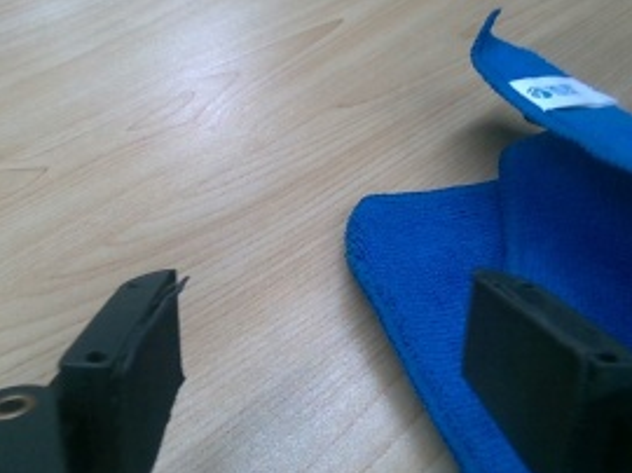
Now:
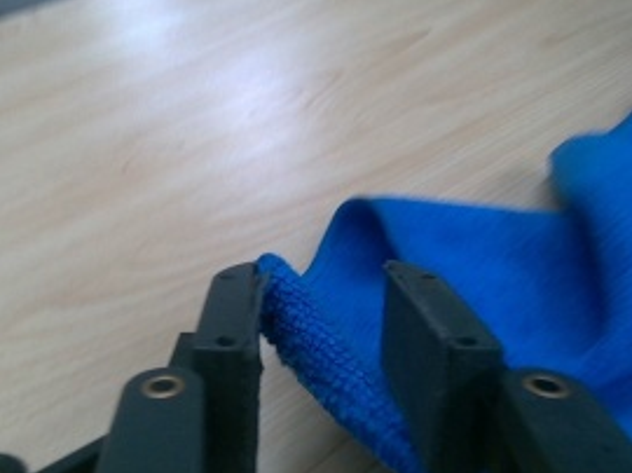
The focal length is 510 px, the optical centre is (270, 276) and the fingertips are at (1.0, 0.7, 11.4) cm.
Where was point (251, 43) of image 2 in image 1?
[144, 37]
